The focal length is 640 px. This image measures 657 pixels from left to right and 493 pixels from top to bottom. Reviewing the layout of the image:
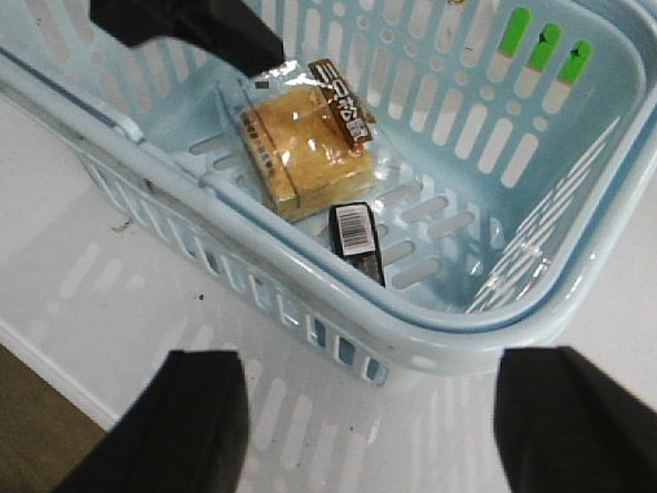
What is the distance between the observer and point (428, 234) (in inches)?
17.35

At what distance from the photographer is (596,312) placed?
16.91 inches

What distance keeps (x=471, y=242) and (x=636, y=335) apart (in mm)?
125

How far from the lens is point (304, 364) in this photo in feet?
1.32

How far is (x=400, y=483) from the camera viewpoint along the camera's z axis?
0.37 m

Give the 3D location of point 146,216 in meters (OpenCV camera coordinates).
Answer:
(-0.110, -0.018, 0.392)

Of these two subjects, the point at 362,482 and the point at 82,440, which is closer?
the point at 362,482

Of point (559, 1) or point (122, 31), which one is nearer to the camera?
point (122, 31)

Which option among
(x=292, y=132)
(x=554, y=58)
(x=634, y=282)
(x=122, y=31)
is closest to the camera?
(x=122, y=31)

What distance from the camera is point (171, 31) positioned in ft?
0.94

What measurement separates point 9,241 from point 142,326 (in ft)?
0.36

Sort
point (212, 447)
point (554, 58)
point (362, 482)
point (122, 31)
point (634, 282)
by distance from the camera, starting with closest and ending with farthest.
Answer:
point (212, 447) → point (122, 31) → point (554, 58) → point (362, 482) → point (634, 282)

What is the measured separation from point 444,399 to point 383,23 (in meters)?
0.24

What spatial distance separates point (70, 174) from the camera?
1.491 ft

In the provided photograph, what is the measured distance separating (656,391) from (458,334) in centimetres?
26.0

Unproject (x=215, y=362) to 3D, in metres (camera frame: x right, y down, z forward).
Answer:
(-0.018, 0.019, 0.105)

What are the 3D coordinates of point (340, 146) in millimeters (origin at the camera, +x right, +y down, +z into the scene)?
(8, -65, 415)

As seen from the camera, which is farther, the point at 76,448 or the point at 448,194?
the point at 76,448

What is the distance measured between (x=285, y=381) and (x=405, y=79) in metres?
0.21

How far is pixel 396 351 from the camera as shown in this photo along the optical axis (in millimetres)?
220

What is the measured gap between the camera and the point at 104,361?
396 mm

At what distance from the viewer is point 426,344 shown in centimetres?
21.4

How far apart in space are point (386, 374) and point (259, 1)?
0.28 meters
